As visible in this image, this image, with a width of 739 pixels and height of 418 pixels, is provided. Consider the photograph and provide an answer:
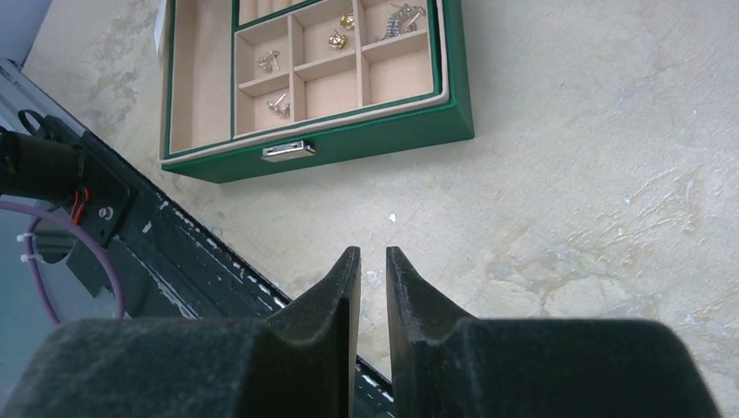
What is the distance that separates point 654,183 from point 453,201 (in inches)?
4.49

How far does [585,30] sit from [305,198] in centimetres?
22.4

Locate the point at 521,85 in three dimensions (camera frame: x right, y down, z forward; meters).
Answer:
(0.095, -0.085, 0.246)

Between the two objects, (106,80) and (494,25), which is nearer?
(494,25)

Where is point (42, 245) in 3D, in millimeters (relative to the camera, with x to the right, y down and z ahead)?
(-380, 34, 425)

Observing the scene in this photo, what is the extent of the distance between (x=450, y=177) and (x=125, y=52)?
0.405 m

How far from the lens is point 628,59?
0.224 metres

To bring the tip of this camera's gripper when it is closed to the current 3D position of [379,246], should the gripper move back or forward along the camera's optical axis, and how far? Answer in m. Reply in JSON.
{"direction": "forward", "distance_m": 0.123}

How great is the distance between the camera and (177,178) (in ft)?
1.196

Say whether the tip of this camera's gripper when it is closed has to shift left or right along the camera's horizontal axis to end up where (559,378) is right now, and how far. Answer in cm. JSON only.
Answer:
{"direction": "right", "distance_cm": 1.7}

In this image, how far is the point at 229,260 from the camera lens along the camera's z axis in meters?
0.323

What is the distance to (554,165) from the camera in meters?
0.233

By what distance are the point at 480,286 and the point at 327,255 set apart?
4.53 inches

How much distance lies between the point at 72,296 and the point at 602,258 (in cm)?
48.8

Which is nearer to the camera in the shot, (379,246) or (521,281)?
(521,281)

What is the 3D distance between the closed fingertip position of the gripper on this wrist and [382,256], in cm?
12.2

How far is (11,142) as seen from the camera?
1.149 ft

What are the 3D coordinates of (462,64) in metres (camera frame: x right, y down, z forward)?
(0.055, -0.098, 0.243)

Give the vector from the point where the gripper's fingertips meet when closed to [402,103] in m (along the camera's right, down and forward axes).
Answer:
(0.016, -0.078, 0.062)

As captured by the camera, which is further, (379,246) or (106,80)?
(106,80)

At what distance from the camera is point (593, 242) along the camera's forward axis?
220 mm

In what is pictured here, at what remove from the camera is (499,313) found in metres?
0.235

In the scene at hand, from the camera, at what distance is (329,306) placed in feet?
0.282

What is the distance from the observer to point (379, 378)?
0.261m

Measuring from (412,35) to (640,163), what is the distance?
0.151m

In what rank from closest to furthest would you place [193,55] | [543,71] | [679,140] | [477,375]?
[477,375], [679,140], [543,71], [193,55]

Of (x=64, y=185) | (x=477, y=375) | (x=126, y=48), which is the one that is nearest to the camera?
(x=477, y=375)
